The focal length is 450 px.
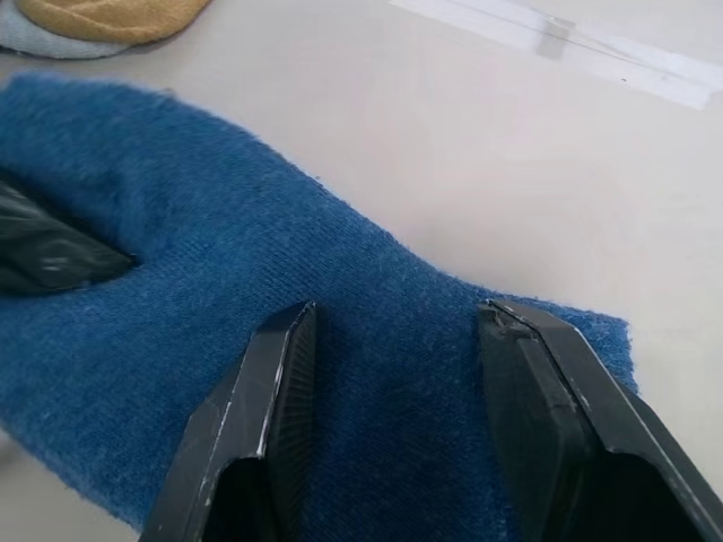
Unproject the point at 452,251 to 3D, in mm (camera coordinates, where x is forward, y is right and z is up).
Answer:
(131, 28, 6)

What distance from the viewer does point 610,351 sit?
0.091 m

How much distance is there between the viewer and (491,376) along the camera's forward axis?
0.080 m

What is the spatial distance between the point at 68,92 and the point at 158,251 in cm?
5.8

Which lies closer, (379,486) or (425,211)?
(379,486)

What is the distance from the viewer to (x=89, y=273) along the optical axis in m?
0.099

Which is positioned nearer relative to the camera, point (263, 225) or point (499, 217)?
point (263, 225)

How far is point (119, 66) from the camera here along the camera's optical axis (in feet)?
0.627

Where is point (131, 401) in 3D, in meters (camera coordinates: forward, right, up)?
(0.082, -0.042, -0.025)

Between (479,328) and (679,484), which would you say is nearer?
(679,484)

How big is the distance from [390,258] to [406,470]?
0.044 m

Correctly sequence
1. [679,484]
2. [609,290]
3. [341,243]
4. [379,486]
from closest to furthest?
[679,484] → [379,486] → [341,243] → [609,290]

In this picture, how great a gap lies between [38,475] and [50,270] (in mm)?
43

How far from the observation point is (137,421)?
0.080 meters

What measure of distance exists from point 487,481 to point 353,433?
0.083ft

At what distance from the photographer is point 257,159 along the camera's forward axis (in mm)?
106

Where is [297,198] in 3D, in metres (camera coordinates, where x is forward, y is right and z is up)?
(0.103, -0.014, 0.017)

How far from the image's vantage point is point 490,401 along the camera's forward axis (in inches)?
3.16

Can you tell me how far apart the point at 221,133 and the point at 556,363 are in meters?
0.094

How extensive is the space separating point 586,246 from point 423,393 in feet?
0.271

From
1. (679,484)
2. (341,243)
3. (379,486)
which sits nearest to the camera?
(679,484)

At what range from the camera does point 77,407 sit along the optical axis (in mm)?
81

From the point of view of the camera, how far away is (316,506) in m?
0.076
